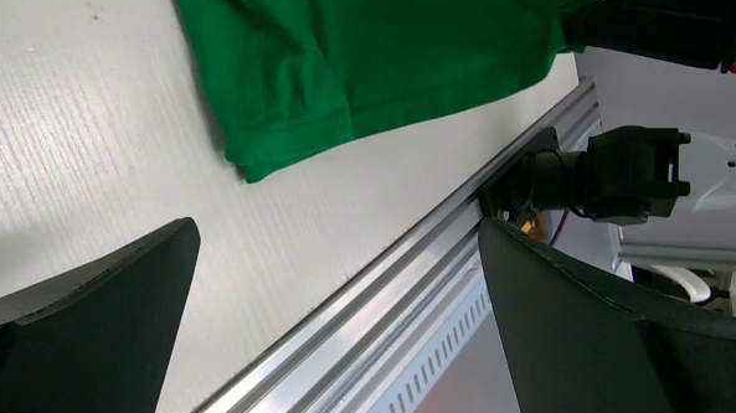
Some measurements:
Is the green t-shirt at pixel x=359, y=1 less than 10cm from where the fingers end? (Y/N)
N
